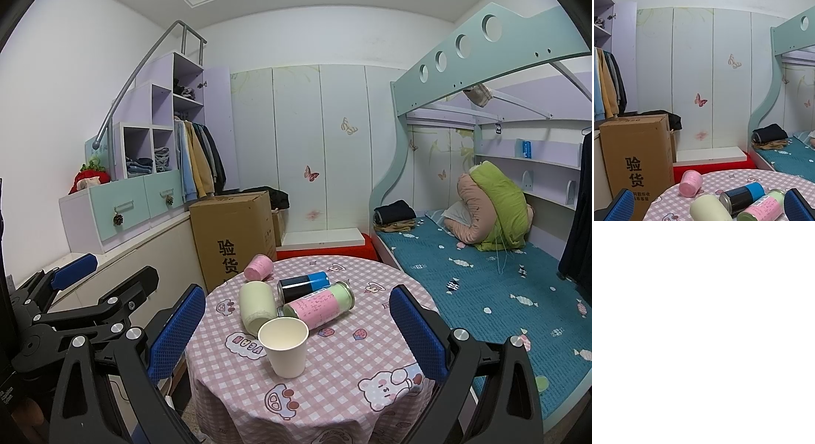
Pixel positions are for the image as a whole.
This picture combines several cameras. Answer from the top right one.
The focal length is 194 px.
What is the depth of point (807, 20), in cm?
113.4
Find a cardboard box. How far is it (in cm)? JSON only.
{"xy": [637, 166], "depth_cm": 119.5}
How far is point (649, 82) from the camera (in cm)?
175.0
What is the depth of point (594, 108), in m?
1.184
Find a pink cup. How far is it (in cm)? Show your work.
Pixel: (691, 183)
Edges: (680, 180), (700, 188)
Apparent span = sqrt((700 - 680)^2 + (188 - 180)^2) = 22 px
Physical span: about 6.5 cm
Depth = focal length * physical span / apparent span = 194 * 6.5 / 22 = 57.3 cm
